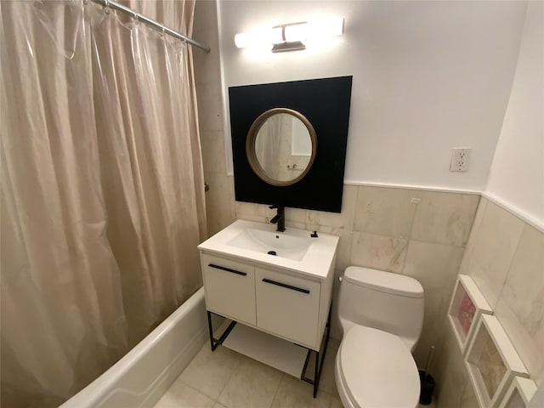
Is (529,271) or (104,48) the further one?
(104,48)

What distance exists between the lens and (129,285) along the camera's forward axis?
51.1 inches

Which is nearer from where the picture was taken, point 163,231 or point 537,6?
point 537,6

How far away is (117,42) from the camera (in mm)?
988

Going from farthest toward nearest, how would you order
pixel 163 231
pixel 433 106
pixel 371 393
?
pixel 163 231 → pixel 433 106 → pixel 371 393

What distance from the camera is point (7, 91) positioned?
27.9 inches

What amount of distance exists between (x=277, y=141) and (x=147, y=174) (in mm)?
775

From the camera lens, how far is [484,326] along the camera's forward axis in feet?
2.77

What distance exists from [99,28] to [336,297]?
6.21 feet

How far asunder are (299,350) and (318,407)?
0.92 feet

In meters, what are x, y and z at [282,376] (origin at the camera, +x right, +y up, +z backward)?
(0.07, -1.07, -1.38)

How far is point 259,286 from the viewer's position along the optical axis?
116cm

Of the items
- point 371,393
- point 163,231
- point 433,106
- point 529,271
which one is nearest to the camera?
point 529,271

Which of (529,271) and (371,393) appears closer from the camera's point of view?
(529,271)

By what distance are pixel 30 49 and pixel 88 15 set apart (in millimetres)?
295

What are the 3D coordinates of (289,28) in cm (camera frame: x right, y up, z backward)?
(9, 88, -112)

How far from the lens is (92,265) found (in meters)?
0.99

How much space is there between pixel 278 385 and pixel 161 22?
2143mm

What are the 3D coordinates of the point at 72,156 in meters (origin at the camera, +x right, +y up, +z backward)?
(-0.79, 0.19, -0.88)

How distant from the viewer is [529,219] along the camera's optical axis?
2.40ft

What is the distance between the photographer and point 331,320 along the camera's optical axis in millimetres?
1570

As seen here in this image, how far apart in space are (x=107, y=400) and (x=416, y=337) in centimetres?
150

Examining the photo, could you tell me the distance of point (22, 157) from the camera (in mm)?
766
